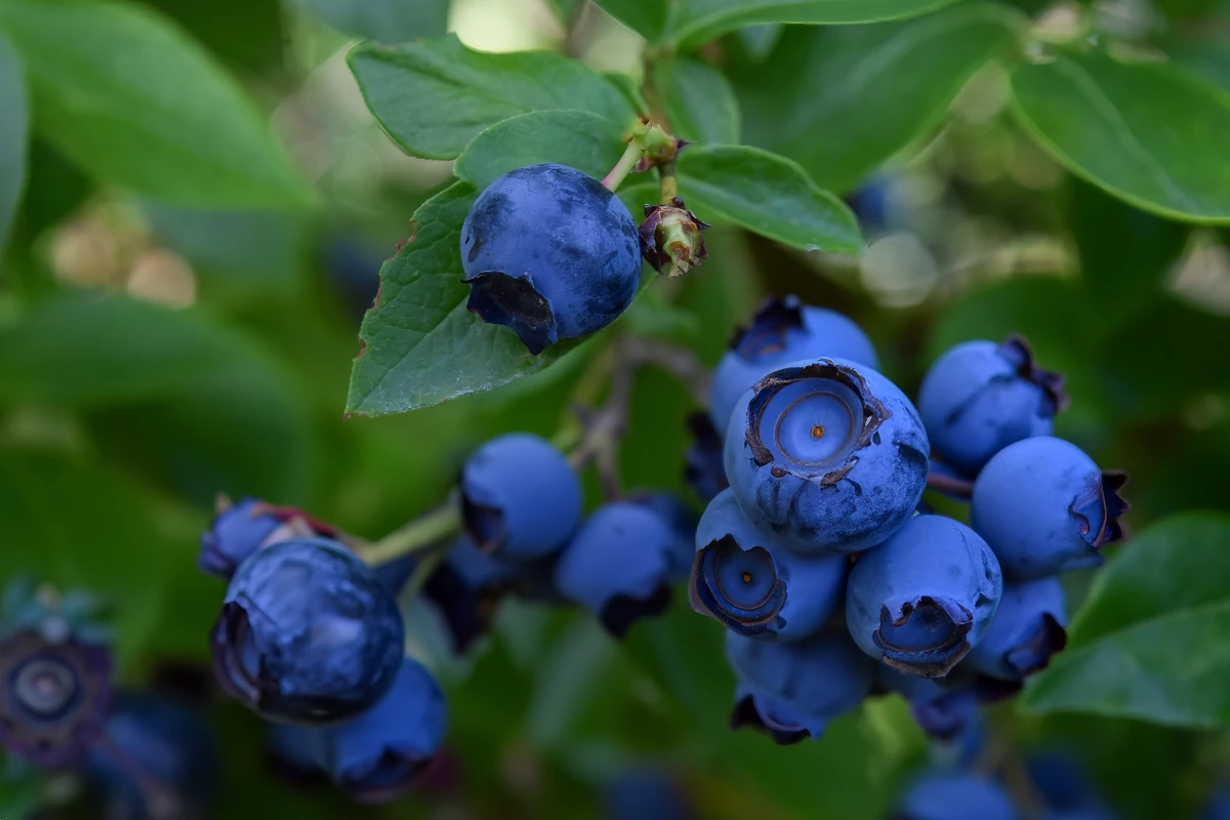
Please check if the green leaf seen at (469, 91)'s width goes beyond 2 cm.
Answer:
Nope
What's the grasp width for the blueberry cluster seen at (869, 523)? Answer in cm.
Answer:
3 cm
